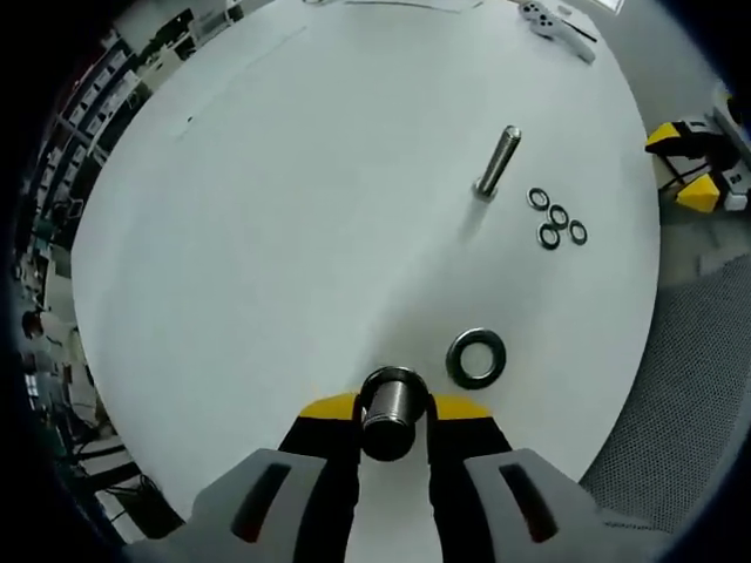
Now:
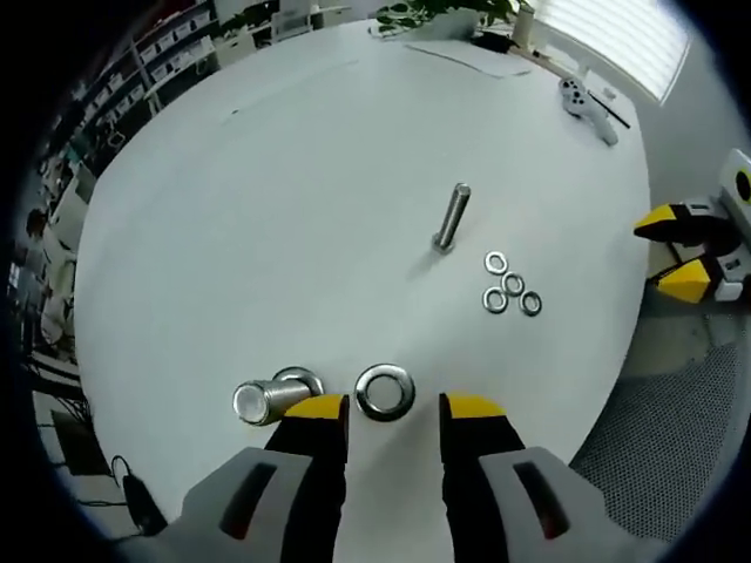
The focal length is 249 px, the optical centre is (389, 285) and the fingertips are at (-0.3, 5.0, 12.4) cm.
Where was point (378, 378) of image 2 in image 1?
[467, 346]
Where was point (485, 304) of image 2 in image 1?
[540, 241]
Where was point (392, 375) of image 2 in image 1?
[480, 339]
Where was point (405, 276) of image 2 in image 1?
[457, 230]
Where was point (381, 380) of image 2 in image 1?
[471, 347]
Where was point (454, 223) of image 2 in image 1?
[501, 167]
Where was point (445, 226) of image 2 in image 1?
[489, 172]
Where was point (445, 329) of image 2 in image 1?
[514, 275]
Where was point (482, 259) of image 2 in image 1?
[525, 198]
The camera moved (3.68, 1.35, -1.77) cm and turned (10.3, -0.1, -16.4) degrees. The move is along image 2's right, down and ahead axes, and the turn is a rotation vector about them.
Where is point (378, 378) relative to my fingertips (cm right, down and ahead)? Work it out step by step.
In image 1: (467, 346)
Lens distortion: small
Without the rotation = (467, 346) rotated by (-10.3, 0.1, 16.4) degrees = (445, 417)
Shift in x = 445 - 378 = 67 px
Pixels from centre = 445 - 389 = 56 px
Depth = (focal length · move right - pixels from centre · move ahead) / shift = (249 · 3.68 - 56 · (-1.77)) / 67 = (916.32 - (-99.12)) / 67 = 1015.44 / 67 = 15.2 cm
Right of the camera ≈ -0.7 cm
Down from the camera ≈ 6.0 cm
From the fingertips = (right, down, depth) - fingertips = (-0.7, 6.0, 15.2) - (-0.3, 5.0, 12.4) = (-0.4, 1.0, 2.8) cm
If I closed now, would that point be between the fingertips? no
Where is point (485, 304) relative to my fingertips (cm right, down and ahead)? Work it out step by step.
In image 1: (540, 241)
Lens distortion: too large to triangulate
Depth by eye ≈ 16.1 cm
Right of the camera ≈ 6.5 cm
Down from the camera ≈ 1.3 cm
From the fingertips = (right, down, depth) - fingertips = (6.5, 1.3, 16.1) - (-0.3, 5.0, 12.4) = (6.8, -3.7, 3.7) cm
If I closed now, would that point be between the fingertips? no
